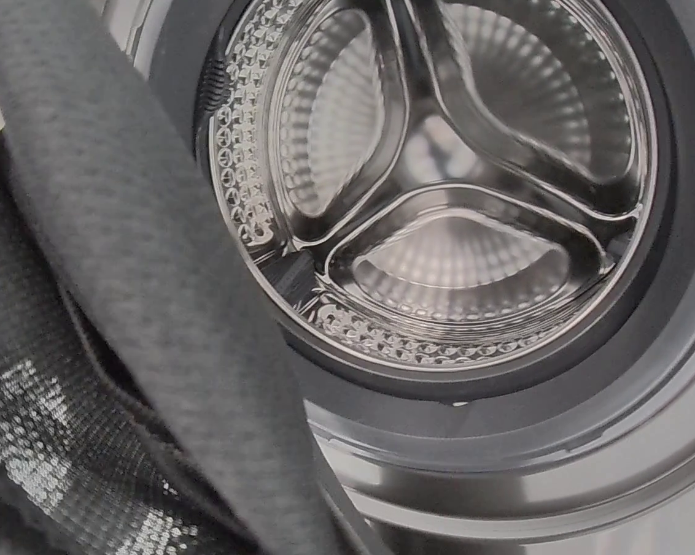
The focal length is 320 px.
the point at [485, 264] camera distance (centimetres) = 42.3
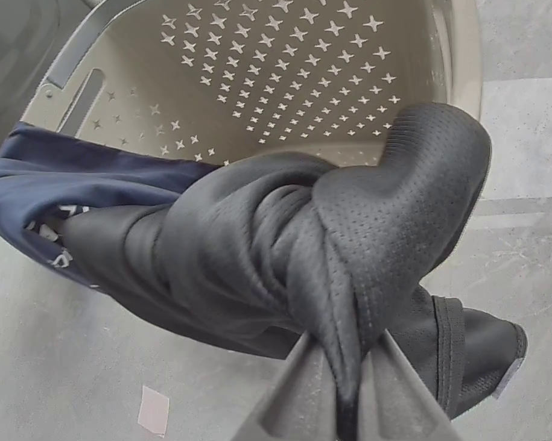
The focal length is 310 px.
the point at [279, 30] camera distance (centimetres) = 29.5
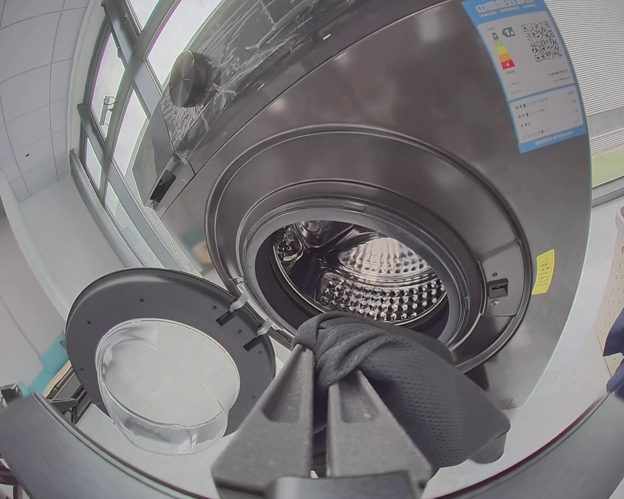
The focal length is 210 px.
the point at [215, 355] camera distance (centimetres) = 36.0
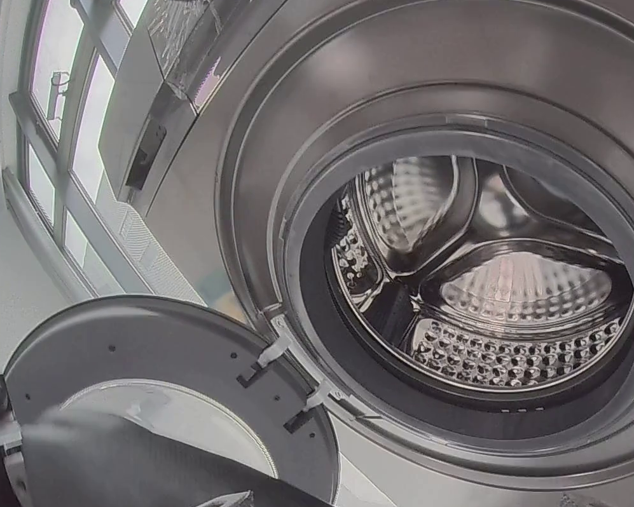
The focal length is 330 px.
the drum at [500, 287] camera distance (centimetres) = 50.4
